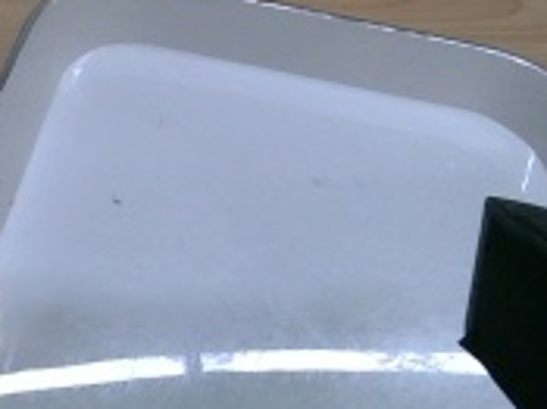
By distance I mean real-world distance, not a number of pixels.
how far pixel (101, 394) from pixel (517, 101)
14.2 cm
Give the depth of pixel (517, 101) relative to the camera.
20.4 cm
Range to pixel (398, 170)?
19.0 cm
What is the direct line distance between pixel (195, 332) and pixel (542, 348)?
7.4 cm
